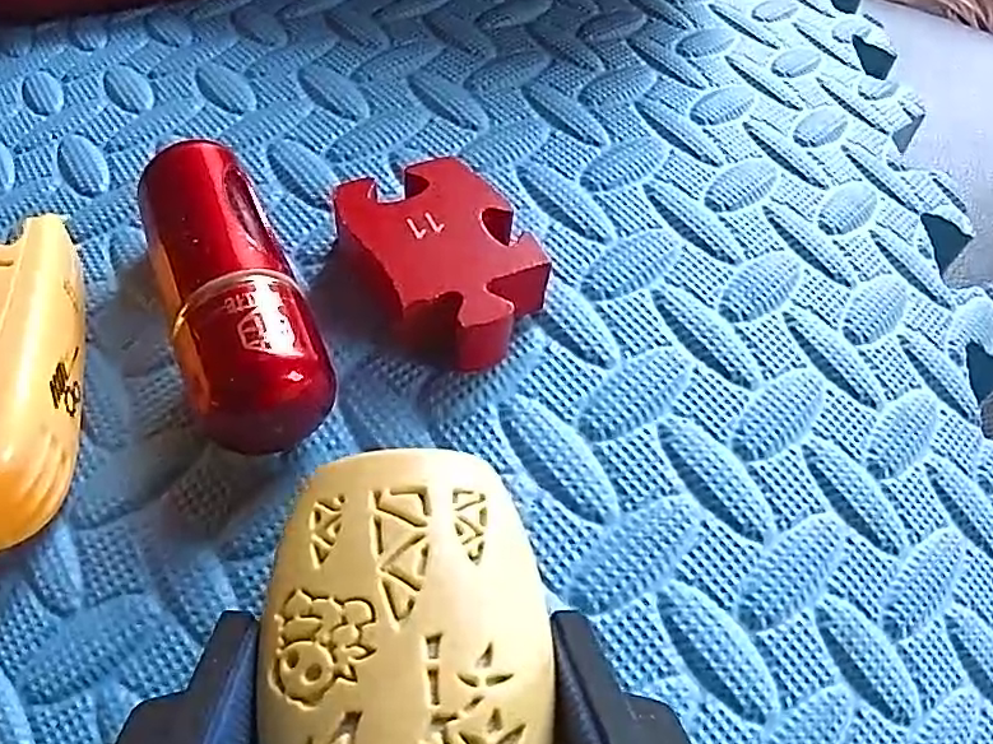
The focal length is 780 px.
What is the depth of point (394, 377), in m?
0.155
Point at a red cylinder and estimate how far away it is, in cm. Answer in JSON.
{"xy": [227, 301], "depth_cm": 13.5}
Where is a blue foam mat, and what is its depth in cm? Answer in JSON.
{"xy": [673, 250], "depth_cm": 17.1}
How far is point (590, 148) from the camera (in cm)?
19.0
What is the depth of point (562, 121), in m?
0.193
